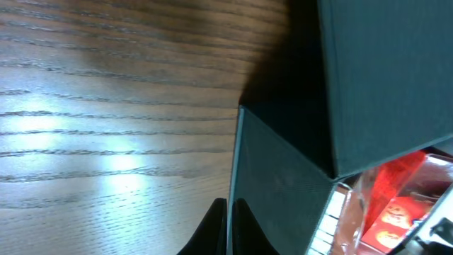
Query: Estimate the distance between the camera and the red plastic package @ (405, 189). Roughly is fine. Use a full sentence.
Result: The red plastic package @ (405, 189) sits 182mm from the camera.
